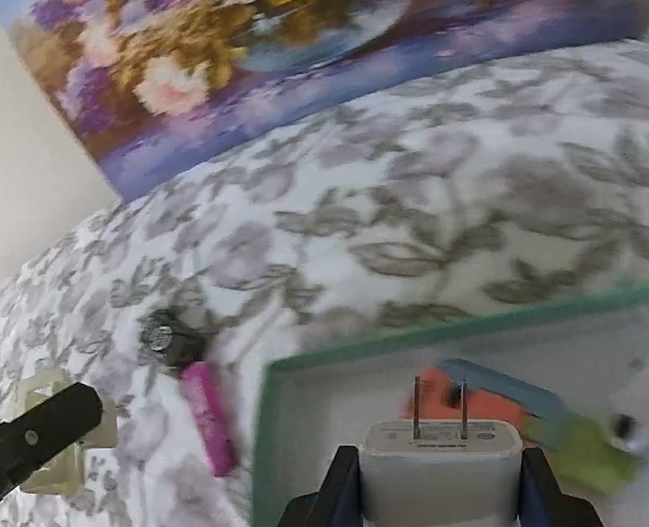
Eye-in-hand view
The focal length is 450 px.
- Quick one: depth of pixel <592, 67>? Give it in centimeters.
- approximately 30.5 cm
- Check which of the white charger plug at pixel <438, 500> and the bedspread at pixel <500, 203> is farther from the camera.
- the bedspread
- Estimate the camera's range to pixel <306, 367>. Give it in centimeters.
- approximately 23.4 cm
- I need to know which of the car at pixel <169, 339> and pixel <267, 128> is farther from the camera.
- pixel <267, 128>
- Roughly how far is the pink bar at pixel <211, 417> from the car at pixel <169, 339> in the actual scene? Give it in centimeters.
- approximately 6.4 cm
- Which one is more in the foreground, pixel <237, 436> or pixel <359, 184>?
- pixel <237, 436>
